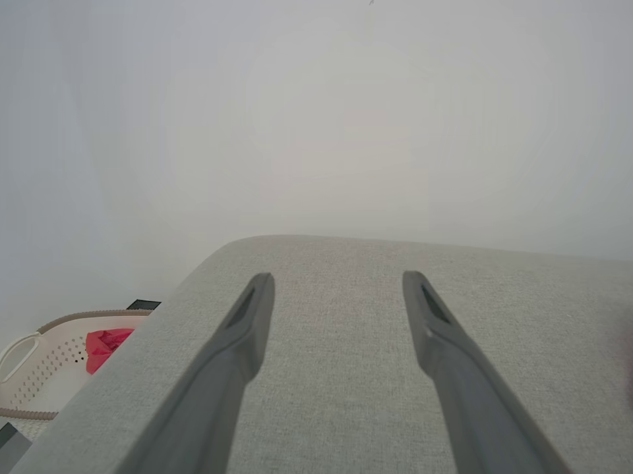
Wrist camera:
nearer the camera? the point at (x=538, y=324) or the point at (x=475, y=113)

point at (x=538, y=324)

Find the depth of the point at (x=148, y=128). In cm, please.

60.5

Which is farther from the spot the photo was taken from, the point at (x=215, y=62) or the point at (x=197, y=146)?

point at (x=197, y=146)

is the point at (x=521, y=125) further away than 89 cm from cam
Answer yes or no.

No

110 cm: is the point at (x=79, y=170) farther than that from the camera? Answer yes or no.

No

